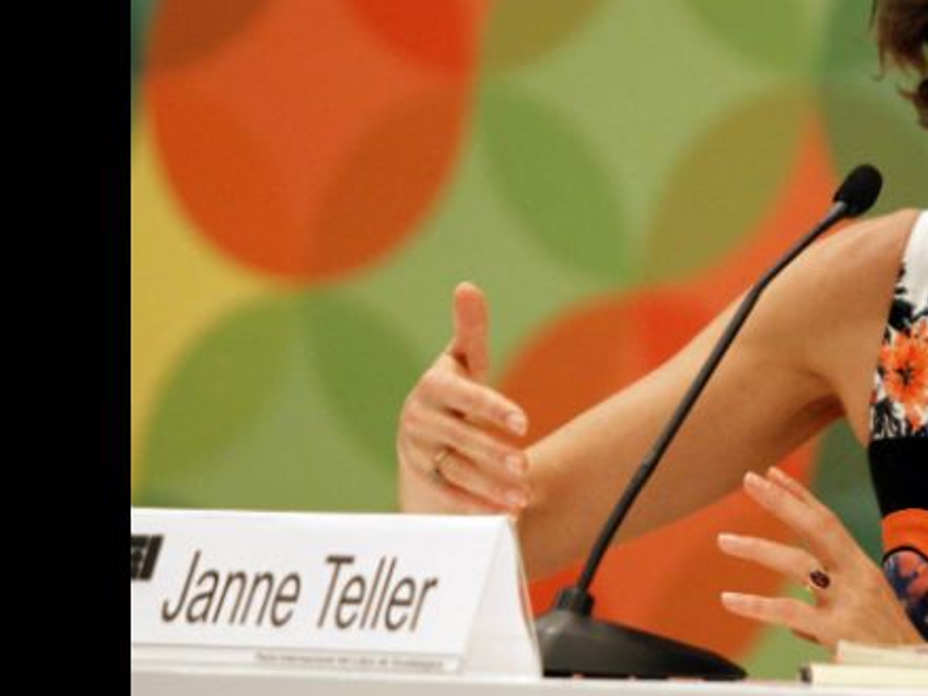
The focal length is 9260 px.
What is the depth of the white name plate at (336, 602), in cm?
507.3
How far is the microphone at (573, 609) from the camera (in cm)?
522.6
